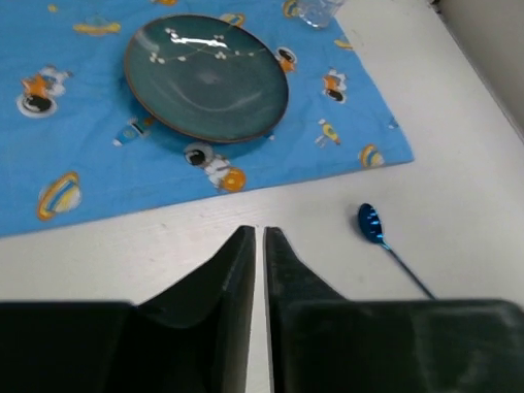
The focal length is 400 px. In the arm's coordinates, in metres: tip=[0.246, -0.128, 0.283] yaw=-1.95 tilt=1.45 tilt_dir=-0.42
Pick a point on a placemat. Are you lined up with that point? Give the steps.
Placemat: pixel (69, 152)
Spot straight below the gripper: (167, 356)
Gap right in the image ≈ -0.130 m
Gap up in the image ≈ 0.196 m
Image right, in the arm's axes = (cos(yaw), sin(yaw)) = (cos(-1.95), sin(-1.95)) = (-0.370, -0.929)
Image up, in the arm's axes = (-sin(yaw), cos(yaw)) = (0.929, -0.370)
Move = gap right × image right + gap up × image up = -0.130 × (-0.370, -0.929) + 0.196 × (0.929, -0.370) = (0.230, 0.048) m
Goal = tip + move = (0.246, -0.128) + (0.230, 0.048) = (0.476, -0.080) m
Distance to move = √(0.230² + 0.048²) = 0.235 m
Lined up (within 0.02 m)? 0.235 ≥ 0.02, so no
